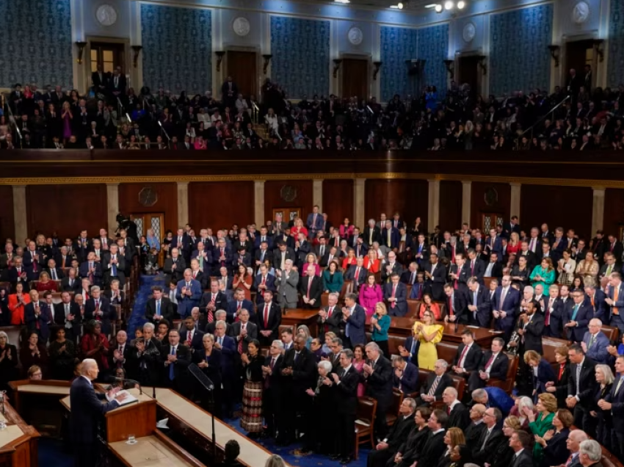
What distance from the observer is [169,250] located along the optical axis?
1639cm

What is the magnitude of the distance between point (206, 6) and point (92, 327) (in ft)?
54.2

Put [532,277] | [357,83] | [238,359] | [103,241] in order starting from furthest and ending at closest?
[357,83], [103,241], [532,277], [238,359]

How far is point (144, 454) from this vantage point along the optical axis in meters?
7.57

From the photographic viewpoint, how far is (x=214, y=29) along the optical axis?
25.0m

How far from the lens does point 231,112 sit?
23.1 metres

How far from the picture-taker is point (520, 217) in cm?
1986

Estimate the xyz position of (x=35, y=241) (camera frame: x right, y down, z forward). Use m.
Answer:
(-6.37, 0.18, 16.50)

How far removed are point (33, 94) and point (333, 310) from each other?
12.6 meters

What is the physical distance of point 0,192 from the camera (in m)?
17.9

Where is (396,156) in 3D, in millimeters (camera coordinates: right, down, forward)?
(2724, -2465, 23016)

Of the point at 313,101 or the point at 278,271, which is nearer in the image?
the point at 278,271

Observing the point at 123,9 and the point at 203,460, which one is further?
the point at 123,9

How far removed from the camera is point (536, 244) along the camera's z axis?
15.3 metres

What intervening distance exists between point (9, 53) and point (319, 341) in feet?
53.2

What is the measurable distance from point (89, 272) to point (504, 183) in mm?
11704

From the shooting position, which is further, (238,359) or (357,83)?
(357,83)

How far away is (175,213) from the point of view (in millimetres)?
20422

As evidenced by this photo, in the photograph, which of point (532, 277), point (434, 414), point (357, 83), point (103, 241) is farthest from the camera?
point (357, 83)

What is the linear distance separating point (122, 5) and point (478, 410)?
19780 millimetres

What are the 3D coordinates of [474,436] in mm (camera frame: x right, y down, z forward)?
(1733, 2164, 7637)

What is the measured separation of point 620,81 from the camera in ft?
70.1

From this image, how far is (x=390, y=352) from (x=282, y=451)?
2.63 meters
